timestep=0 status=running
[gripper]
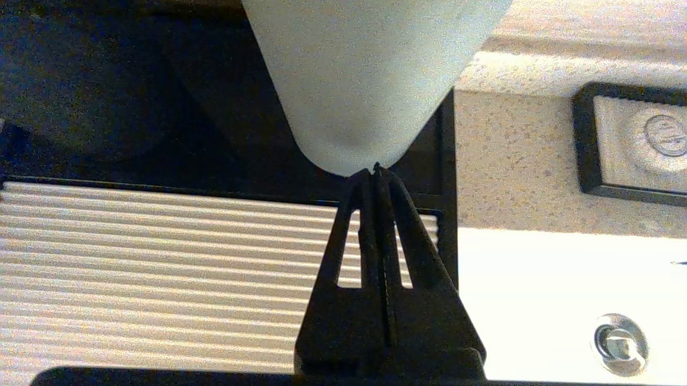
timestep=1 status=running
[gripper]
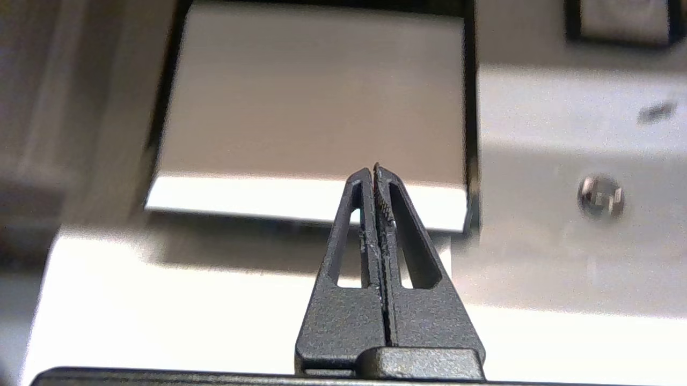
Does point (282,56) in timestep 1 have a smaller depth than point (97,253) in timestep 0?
no
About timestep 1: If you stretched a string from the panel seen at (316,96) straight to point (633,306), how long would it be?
45.3 cm
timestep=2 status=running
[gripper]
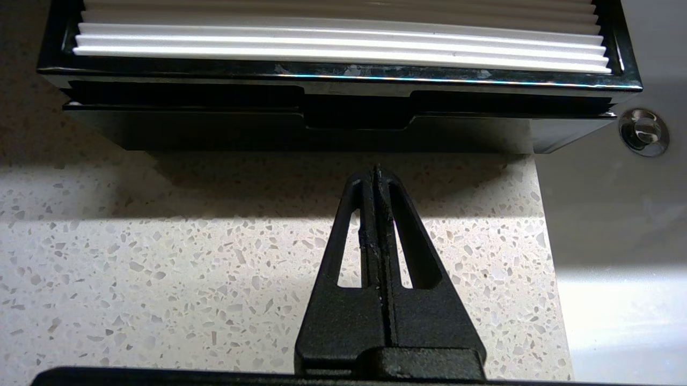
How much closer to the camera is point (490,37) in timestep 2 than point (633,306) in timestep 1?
27.7 cm
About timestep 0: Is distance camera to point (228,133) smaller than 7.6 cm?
no
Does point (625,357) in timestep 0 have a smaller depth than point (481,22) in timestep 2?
no
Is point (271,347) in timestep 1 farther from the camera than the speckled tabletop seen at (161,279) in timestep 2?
yes
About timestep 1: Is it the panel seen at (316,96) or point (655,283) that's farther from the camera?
point (655,283)
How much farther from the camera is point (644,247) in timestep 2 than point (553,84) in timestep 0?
9.1 cm
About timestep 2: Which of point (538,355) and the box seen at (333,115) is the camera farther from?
point (538,355)
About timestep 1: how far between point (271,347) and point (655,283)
46.6 cm
